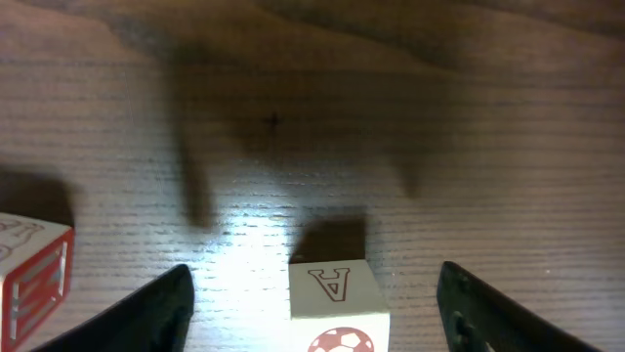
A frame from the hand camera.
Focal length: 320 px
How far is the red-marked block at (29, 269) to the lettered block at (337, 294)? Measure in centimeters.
9.2 cm
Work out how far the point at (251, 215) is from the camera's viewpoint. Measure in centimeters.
11.5 cm
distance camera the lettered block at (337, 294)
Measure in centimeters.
10.4 cm
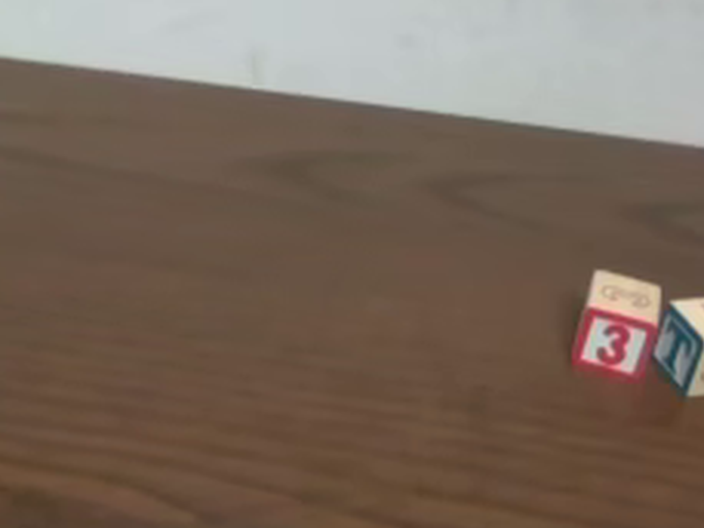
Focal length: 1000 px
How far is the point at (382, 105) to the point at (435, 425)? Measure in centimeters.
28.8 cm
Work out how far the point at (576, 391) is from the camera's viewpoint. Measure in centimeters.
39.7 cm
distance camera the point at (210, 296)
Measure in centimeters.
42.5 cm
